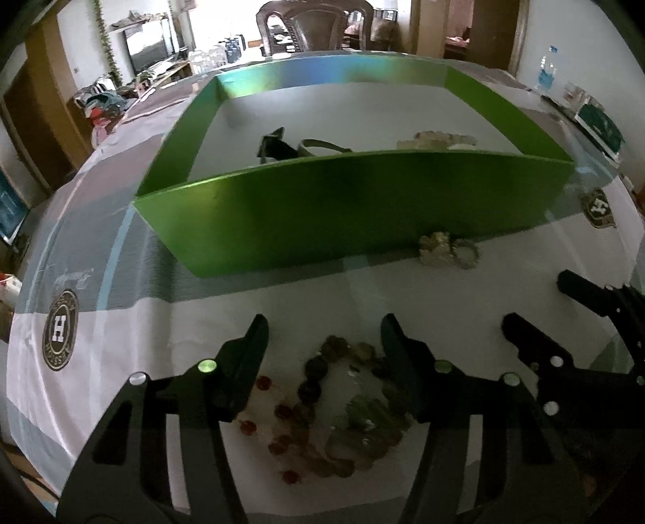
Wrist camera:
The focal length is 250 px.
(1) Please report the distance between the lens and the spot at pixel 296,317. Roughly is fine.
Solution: About 128 millimetres.
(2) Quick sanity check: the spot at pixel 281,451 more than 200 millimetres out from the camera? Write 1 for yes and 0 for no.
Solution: 0
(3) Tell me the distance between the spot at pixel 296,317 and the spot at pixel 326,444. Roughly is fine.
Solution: About 69 millimetres.
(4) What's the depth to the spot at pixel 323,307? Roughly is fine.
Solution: About 130 millimetres.
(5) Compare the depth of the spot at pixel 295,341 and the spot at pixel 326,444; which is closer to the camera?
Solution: The spot at pixel 326,444.
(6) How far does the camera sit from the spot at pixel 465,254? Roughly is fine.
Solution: About 143 millimetres.
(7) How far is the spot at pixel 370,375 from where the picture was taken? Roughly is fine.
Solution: About 109 millimetres.
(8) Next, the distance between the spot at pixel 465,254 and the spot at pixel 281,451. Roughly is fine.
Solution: About 157 millimetres.
